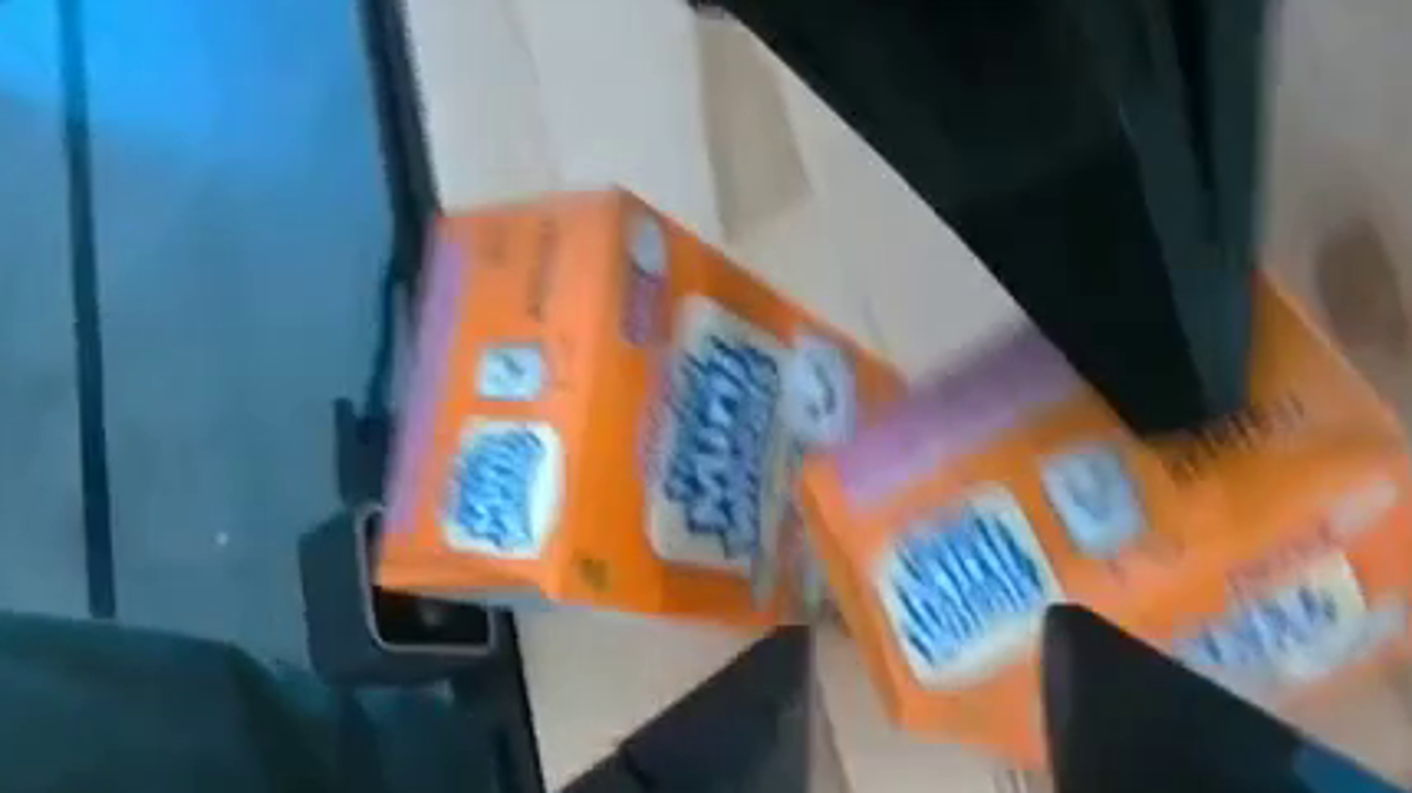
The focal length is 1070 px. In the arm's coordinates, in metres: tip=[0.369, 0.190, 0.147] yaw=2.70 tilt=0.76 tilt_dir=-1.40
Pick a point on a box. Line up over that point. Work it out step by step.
Box: pixel (1133, 584)
Going straight down, the gripper lands at: (990, 658)
Gap right in the picture: about 0.017 m
Gap up in the picture: about 0.008 m
Picture right, in the arm's axes = (cos(yaw), sin(yaw)) = (cos(2.70), sin(2.70)) = (-0.904, 0.427)
Picture up, in the arm's axes = (-sin(yaw), cos(yaw)) = (-0.427, -0.904)
Move = gap right * picture right + gap up * picture up = 0.017 * (-0.904, 0.427) + 0.008 * (-0.427, -0.904) = (-0.019, 0.000) m
Target = tip + move = (0.369, 0.190) + (-0.019, 0.000) = (0.350, 0.190) m
Distance to move = sqrt((-0.019)^2 + 0.000^2) = 0.019 m
Lined up before the move (within 0.02 m)? 0.019 < 0.02, so yes
